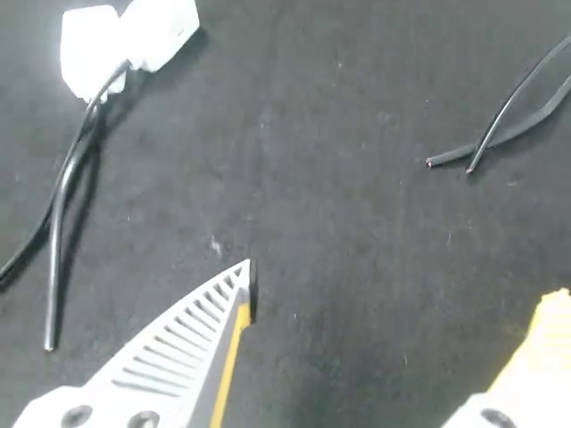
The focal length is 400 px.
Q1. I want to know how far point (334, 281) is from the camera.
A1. 6.9 inches

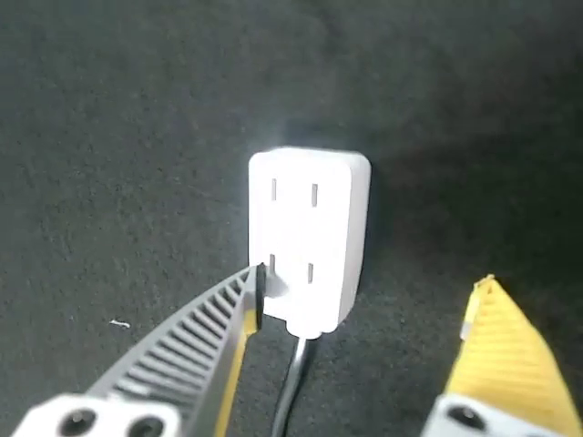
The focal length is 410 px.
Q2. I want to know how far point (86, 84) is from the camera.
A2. 6.3 inches

